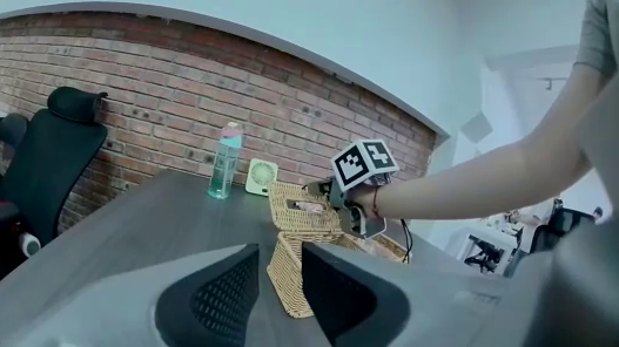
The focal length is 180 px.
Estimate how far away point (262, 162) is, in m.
0.842
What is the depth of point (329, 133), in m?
0.942
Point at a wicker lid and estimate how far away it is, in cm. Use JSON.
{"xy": [289, 218], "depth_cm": 36.1}
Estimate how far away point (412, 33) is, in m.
0.849
